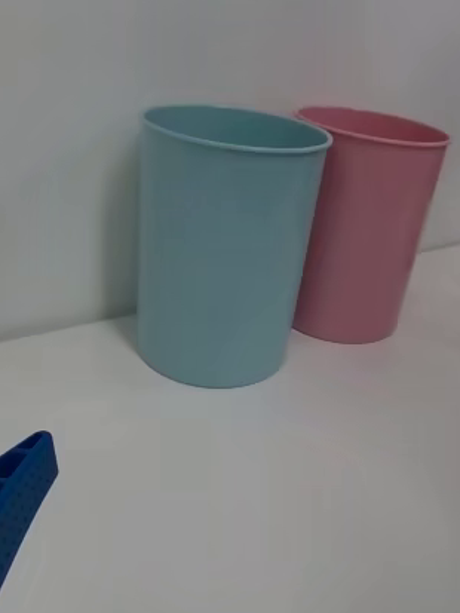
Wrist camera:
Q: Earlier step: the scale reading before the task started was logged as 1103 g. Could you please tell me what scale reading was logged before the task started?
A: 1103 g
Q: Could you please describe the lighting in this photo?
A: The lighting is rather dim and soft, leaving the white surfaces looking grey.
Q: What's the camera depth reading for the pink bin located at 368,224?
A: The pink bin located at 368,224 sits about 55.4 cm away.
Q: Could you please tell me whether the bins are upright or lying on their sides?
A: Both upright
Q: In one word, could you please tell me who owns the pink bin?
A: Unknown
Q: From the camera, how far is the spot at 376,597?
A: 34.7 cm from the camera.
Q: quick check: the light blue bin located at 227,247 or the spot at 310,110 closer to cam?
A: The light blue bin located at 227,247, it seems.
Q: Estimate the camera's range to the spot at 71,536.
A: Approximately 36.9 cm.
